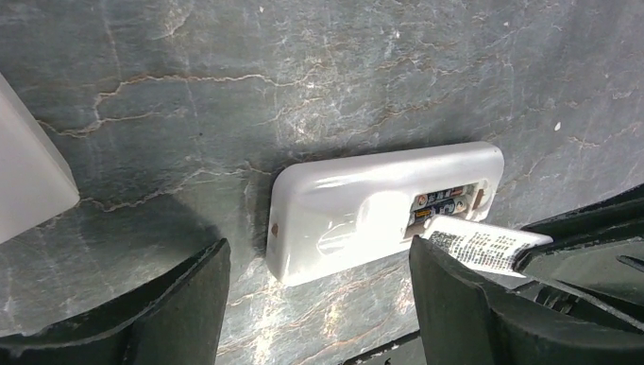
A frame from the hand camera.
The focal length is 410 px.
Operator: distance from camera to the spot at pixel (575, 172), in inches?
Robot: 12.8 in
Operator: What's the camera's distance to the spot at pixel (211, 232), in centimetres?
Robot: 14.4 cm
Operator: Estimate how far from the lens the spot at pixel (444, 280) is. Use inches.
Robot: 4.1 in
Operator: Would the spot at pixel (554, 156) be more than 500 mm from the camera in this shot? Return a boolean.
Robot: False
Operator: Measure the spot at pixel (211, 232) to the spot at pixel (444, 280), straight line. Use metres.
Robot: 0.082 m
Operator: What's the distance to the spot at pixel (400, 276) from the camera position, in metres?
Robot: 0.234 m
